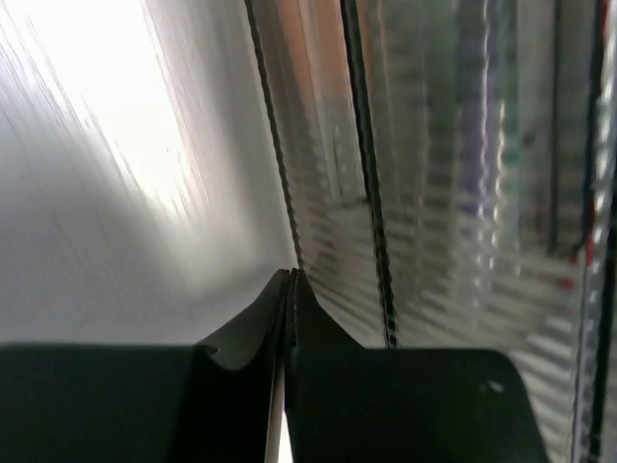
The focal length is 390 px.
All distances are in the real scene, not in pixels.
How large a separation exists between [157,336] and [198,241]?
1.42 inches

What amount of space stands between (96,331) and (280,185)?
7.8 centimetres

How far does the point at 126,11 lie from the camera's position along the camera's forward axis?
0.11 metres

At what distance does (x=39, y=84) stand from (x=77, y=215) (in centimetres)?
3.6

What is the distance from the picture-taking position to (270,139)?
0.450 ft

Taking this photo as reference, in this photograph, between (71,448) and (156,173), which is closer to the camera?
(71,448)

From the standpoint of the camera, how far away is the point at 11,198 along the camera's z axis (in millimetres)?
103

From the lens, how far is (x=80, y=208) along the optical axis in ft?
0.36

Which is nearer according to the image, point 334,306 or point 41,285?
point 41,285

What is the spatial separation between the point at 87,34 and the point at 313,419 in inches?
4.55

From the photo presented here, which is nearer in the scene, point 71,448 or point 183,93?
point 71,448

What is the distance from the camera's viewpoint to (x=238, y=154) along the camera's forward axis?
13.3 cm

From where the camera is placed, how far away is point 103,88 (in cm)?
10.7

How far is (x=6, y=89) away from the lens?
0.10 metres

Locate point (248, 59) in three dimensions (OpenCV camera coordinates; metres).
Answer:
(-0.020, -0.057, 0.128)

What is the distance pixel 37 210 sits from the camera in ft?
0.35

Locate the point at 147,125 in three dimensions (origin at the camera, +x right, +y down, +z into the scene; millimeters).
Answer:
(-48, -32, 117)

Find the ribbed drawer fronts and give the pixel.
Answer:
[436, 189]
